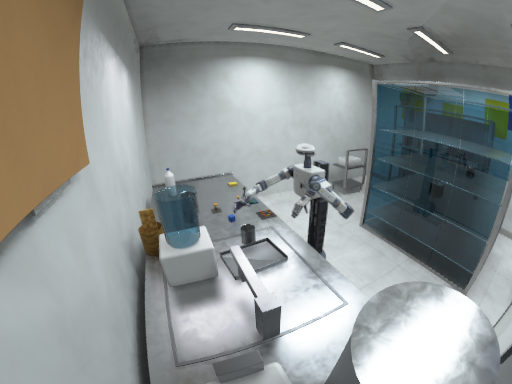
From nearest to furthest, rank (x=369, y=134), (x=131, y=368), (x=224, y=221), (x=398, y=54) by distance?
(x=131, y=368) < (x=224, y=221) < (x=398, y=54) < (x=369, y=134)

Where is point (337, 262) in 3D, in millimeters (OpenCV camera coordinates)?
(1004, 869, 2539)

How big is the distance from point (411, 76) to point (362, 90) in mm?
1334

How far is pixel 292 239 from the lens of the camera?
5.115ft

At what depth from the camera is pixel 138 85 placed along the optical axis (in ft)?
9.134

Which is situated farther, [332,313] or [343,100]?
[343,100]

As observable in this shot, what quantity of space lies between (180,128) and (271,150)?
1799 millimetres

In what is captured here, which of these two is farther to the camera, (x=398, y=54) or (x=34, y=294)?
(x=398, y=54)

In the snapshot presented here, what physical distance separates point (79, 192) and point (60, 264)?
1.142 feet

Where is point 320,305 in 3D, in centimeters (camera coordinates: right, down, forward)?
(32.1, 56.5, 98.3)

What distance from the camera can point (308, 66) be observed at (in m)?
4.027

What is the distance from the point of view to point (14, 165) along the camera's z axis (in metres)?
0.244

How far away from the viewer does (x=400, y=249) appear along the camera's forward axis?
2.546 meters

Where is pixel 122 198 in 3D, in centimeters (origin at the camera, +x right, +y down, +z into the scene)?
(-95.9, 4.7, 141.0)

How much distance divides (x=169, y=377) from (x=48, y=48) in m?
1.173

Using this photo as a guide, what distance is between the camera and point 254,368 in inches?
16.97

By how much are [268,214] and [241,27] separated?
8.687 feet

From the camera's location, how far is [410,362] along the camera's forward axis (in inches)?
10.22

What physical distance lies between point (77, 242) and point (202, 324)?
2.151 ft

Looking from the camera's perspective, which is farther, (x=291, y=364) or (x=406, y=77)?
(x=406, y=77)

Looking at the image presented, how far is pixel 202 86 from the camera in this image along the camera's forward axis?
3.451 meters

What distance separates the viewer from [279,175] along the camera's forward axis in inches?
84.72

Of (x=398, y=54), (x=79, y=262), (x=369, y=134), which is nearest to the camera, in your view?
(x=79, y=262)
